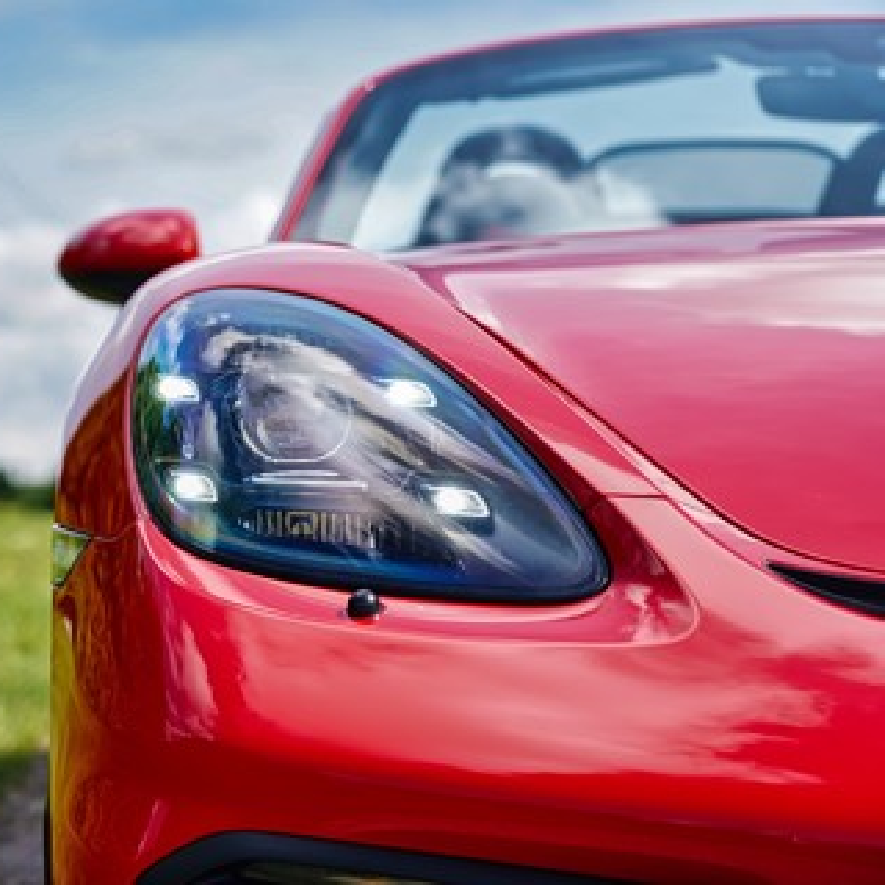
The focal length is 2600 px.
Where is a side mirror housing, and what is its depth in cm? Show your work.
Location: (128, 253)
Endpoints: (62, 277), (197, 228)
Size in the image = sqrt((197 - 62)**2 + (277 - 228)**2) = 144 px
Physical size ~ 18.9 cm
Distance = focal length * physical size / size in the image = 2600 * 18.9 / 144 = 341.2 cm
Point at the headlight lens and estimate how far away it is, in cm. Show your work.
Location: (344, 457)
Endpoints: (139, 369), (604, 573)
Size in the image = sqrt((604 - 139)**2 + (573 - 369)**2) = 508 px
Physical size ~ 50.1 cm
Distance = focal length * physical size / size in the image = 2600 * 50.1 / 508 = 256.4 cm
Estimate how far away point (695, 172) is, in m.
4.13
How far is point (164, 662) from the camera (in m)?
2.46
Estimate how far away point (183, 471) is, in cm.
258.6
